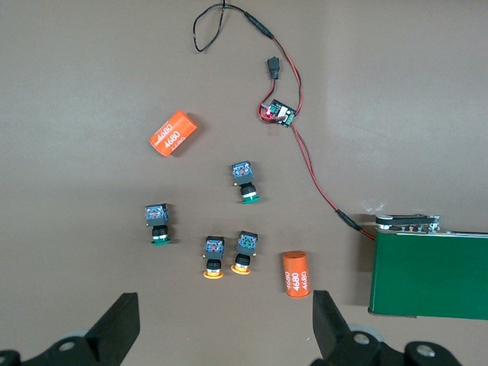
the orange cylinder @ (x=295, y=264) left/right of gripper = Right.
the orange cylinder @ (x=295, y=264) ahead of fingertips along the gripper's axis = 38 centimeters.
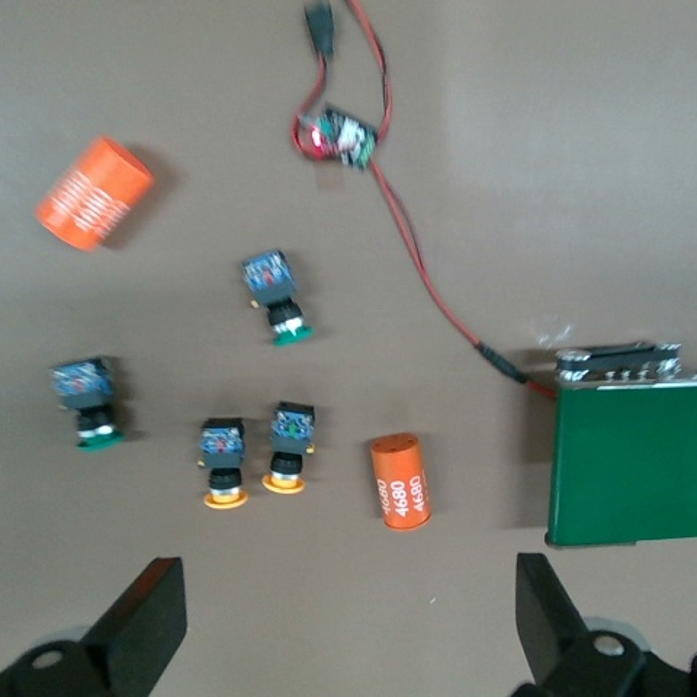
the orange cylinder @ (x=402, y=494) left/right of gripper = Right.
the orange cylinder @ (x=402, y=494) ahead of fingertips along the gripper's axis = 34 centimeters.
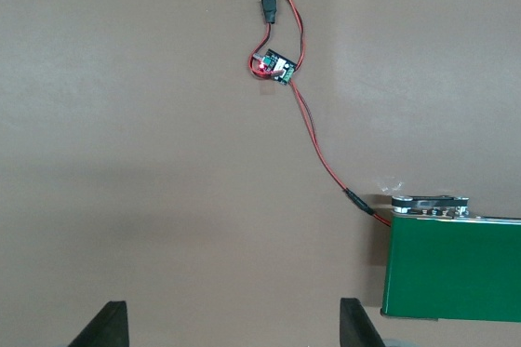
the small circuit board @ (x=273, y=62) left/right of gripper = Right.
the small circuit board @ (x=273, y=62) ahead of fingertips along the gripper's axis = 39 centimeters.
